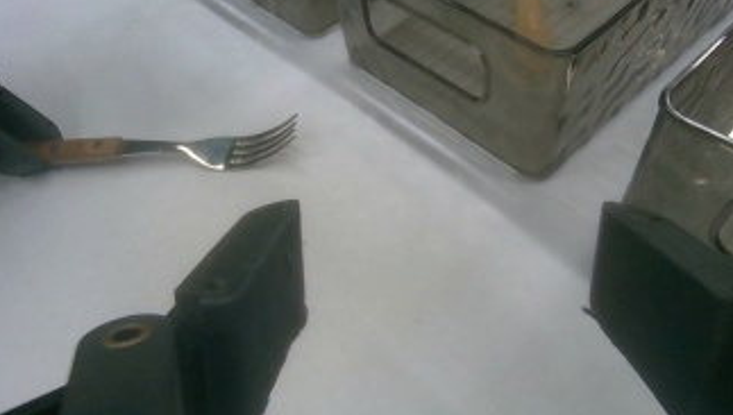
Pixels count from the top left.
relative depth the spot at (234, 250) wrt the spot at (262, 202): -174 millimeters.
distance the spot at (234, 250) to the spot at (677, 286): 69 millimeters.
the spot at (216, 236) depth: 246 millimeters.
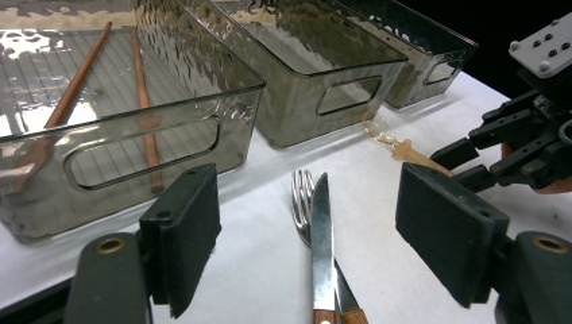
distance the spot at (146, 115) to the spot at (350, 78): 171 millimeters.
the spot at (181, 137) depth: 242 millimeters.
